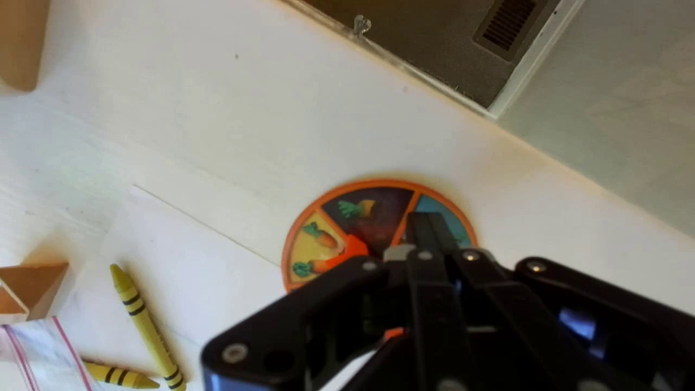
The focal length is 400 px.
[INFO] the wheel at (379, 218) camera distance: 181 mm
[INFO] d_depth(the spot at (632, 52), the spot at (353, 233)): 600 mm
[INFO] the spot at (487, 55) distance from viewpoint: 1149 mm
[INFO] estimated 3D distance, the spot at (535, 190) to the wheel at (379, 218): 70 mm
